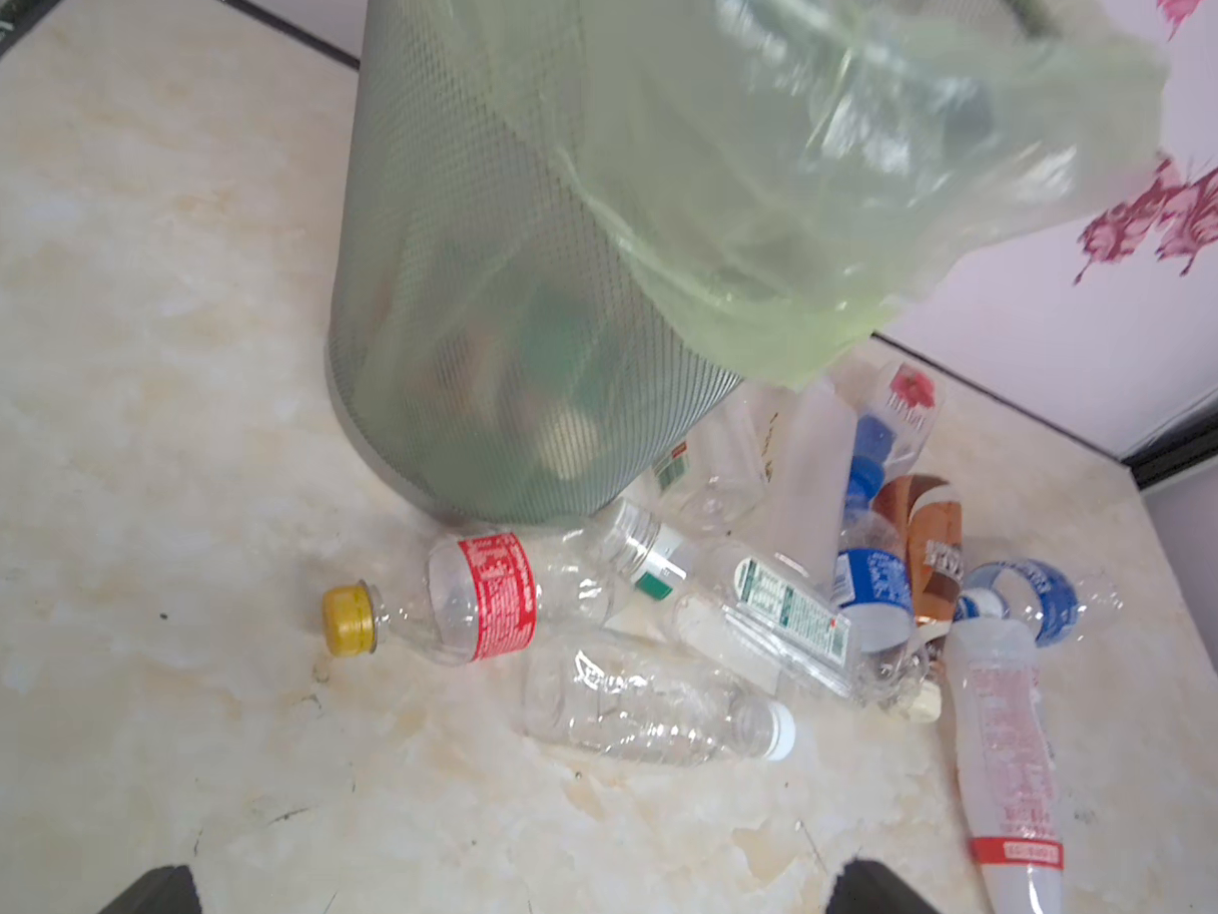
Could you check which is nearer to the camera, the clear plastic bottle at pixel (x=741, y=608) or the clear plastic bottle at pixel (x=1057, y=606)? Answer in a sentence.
In the depth comparison of the clear plastic bottle at pixel (x=741, y=608) and the clear plastic bottle at pixel (x=1057, y=606), the closer one is the clear plastic bottle at pixel (x=741, y=608).
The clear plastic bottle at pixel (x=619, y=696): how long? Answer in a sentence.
The actual length of the clear plastic bottle at pixel (x=619, y=696) is close to 0.158 m.
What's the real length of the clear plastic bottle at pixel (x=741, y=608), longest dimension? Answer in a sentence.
The estimate for the length of the clear plastic bottle at pixel (x=741, y=608) is 0.167 m.
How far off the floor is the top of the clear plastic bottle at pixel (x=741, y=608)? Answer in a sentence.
Measured up from the floor, the highest point of the clear plastic bottle at pixel (x=741, y=608) is at 0.061 m.
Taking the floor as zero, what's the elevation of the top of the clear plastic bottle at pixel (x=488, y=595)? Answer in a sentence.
Measured up from the floor, the highest point of the clear plastic bottle at pixel (x=488, y=595) is at 0.062 m.
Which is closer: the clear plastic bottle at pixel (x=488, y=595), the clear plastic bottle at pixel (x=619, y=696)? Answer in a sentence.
Comparing how far the clear plastic bottle at pixel (x=488, y=595) and the clear plastic bottle at pixel (x=619, y=696) are from the camera, the nearer is the clear plastic bottle at pixel (x=488, y=595).
